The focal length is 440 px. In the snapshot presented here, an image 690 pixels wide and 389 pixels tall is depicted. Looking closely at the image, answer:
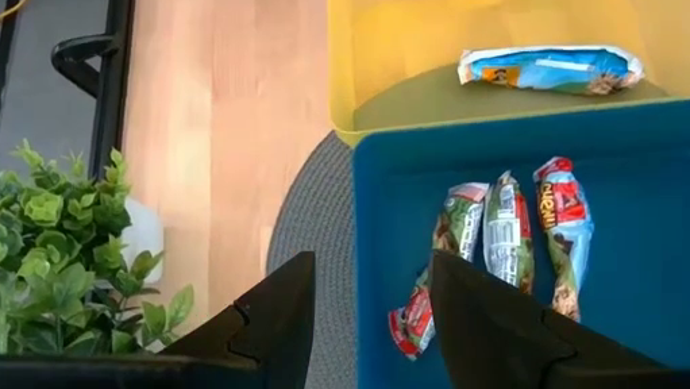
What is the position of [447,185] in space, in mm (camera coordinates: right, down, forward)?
(81, -7, 354)

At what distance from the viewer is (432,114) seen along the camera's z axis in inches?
14.71

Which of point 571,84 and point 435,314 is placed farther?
point 571,84

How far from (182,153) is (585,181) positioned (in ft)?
1.147

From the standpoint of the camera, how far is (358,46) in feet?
1.355

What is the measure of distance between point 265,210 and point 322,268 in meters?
0.075

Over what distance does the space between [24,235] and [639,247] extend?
1.327 ft

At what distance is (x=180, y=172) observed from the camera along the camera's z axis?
411mm

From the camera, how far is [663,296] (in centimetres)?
30.4

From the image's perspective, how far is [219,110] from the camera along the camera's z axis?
0.428 meters

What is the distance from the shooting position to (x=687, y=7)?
12.39 inches

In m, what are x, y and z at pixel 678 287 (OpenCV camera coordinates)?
(0.223, 0.062, 0.304)

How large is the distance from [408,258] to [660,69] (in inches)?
9.59

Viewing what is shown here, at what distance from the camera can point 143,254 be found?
310mm

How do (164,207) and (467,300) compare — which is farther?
(164,207)

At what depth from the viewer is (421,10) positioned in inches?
16.37

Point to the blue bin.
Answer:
(639,326)

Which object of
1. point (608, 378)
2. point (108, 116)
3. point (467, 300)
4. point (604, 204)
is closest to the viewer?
point (608, 378)
